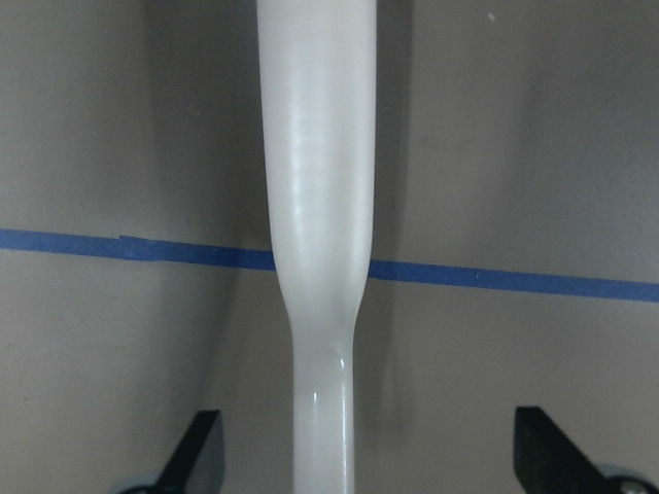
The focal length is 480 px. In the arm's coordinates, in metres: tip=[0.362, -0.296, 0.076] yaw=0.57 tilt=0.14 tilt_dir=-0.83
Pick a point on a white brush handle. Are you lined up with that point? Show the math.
White brush handle: pixel (316, 43)
Where the gripper would land: (362, 387)
Error right in the image: about -0.014 m
Error up in the image: about 0.122 m
Image right, in the arm's axes = (cos(yaw), sin(yaw)) = (cos(0.57), sin(0.57)) = (0.842, 0.540)
Image up, in the arm's axes = (-sin(yaw), cos(yaw)) = (-0.540, 0.842)
Move = error right * image right + error up * image up = -0.014 * (0.842, 0.540) + 0.122 * (-0.540, 0.842) = (-0.078, 0.095) m
New position = tip + move = (0.362, -0.296) + (-0.078, 0.095) = (0.284, -0.201) m
Length of the move = sqrt((-0.078)^2 + 0.095^2) = 0.123 m
Lined up (within 0.02 m)? 0.123 >= 0.02, so no
